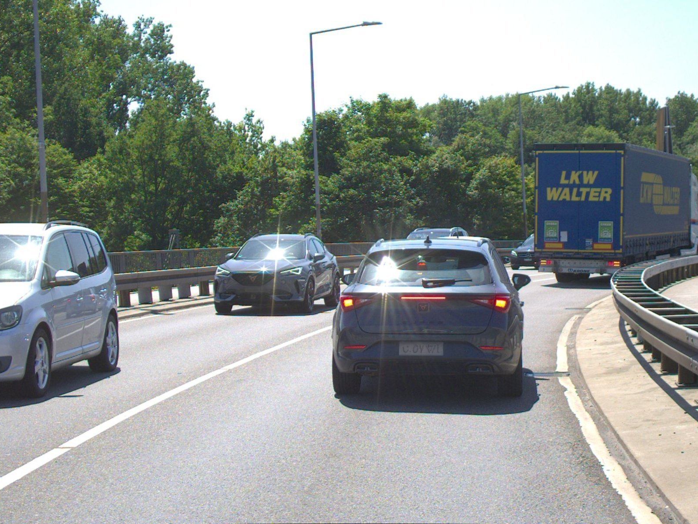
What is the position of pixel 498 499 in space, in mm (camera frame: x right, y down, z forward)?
(866, 1362, 8638)

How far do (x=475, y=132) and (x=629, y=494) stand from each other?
71.7 m

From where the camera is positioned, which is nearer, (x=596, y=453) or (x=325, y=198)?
(x=596, y=453)

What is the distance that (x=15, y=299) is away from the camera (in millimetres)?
13742

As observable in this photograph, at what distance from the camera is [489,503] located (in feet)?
28.0

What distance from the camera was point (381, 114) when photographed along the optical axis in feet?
261

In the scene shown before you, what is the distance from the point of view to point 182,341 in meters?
20.9

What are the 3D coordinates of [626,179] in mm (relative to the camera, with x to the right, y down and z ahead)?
(7751, -2295, 41808)

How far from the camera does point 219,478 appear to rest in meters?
9.29

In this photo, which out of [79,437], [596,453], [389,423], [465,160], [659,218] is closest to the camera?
[596,453]

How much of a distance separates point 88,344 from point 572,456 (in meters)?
6.41

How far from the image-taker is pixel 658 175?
45.0 m

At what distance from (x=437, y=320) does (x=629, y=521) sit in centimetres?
487

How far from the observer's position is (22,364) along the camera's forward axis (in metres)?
13.5

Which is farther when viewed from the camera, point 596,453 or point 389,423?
point 389,423

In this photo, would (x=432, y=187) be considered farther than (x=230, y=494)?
Yes

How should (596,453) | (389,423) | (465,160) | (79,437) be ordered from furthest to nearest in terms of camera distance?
1. (465,160)
2. (389,423)
3. (79,437)
4. (596,453)

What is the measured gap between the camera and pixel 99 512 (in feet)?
27.2

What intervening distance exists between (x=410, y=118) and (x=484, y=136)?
438 cm

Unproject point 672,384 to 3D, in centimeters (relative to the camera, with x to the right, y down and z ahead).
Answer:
(292, 110, 1350)

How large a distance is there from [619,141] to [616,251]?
121 inches

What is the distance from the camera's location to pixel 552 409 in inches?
505

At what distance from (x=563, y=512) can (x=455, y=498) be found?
26.2 inches
